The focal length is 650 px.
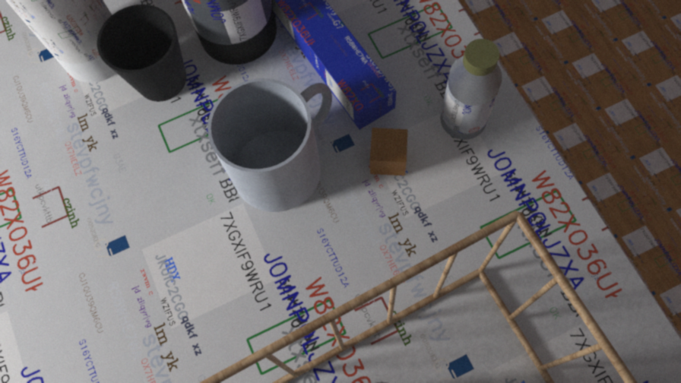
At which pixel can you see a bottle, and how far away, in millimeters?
(471, 90), 586 millimeters

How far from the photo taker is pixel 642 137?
1666 mm

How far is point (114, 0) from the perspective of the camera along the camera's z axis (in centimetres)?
75.8

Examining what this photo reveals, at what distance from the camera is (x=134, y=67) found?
0.707 meters

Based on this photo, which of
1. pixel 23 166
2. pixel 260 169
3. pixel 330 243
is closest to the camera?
pixel 260 169

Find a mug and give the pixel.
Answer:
(267,140)

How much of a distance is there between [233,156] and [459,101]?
232mm

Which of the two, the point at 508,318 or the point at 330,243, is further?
the point at 330,243

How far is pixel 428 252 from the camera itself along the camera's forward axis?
63.4 cm

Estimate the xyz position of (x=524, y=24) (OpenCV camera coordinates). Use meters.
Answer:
(0.510, -0.463, 1.801)

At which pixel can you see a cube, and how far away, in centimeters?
(388, 151), 63.5 centimeters

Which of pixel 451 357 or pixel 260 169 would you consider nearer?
pixel 260 169

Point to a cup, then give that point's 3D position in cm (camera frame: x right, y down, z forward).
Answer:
(142, 48), at (-21.4, -15.5, 70.2)

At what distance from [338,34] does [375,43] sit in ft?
0.188

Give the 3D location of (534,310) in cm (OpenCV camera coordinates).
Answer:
(18.3, 11.2, 61.0)

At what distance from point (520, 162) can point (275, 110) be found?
0.254 metres

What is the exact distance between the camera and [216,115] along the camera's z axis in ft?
1.925

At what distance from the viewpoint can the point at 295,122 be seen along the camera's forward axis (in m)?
0.651

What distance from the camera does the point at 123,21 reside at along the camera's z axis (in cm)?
66.3

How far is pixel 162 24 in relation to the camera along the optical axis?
670 millimetres

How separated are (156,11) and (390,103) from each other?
0.254m
